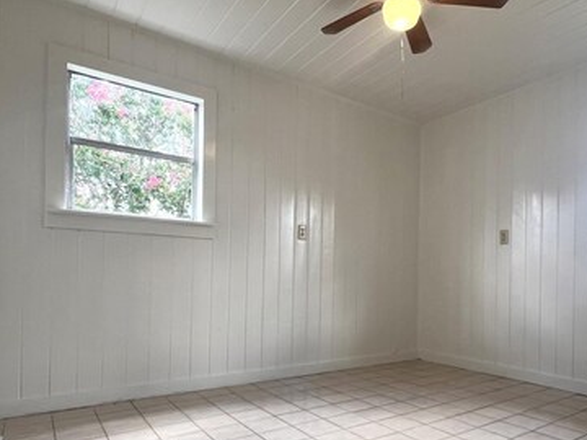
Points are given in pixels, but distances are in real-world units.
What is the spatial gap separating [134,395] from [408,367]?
262cm

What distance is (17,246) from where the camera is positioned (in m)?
3.04

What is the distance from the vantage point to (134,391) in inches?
126

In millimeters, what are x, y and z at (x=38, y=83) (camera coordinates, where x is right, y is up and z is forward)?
(-1646, 856, 3262)

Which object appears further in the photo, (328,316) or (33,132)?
(328,316)

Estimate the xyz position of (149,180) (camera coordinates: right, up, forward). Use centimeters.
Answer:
(-107, 27, 353)

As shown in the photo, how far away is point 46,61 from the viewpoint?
3.30m

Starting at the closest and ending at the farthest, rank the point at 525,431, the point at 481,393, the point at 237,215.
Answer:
the point at 525,431, the point at 481,393, the point at 237,215

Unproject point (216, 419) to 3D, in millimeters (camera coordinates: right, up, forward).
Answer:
(-497, -1346, 2673)

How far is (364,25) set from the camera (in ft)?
10.6

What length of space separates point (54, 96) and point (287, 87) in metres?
1.87

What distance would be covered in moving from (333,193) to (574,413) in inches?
115

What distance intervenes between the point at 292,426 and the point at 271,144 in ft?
8.29

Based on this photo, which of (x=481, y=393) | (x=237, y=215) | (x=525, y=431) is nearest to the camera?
(x=525, y=431)

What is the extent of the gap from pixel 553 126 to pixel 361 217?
2.03 m

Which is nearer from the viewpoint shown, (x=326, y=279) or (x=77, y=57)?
(x=77, y=57)

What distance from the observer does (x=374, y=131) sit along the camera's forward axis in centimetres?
467

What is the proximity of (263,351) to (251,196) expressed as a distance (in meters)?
1.42

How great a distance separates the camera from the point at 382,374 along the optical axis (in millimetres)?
3850

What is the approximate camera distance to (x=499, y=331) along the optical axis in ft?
12.0

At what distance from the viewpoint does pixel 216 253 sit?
12.0 feet

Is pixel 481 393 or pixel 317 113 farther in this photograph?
pixel 317 113

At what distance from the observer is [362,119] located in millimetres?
4613
